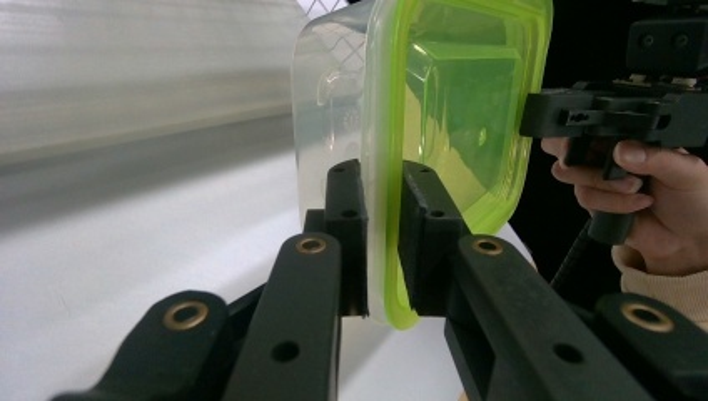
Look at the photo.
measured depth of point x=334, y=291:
0.062m
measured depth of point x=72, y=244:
0.198m
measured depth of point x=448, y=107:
0.182m
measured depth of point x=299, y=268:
0.068m
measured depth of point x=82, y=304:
0.187m
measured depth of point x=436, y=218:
0.082m
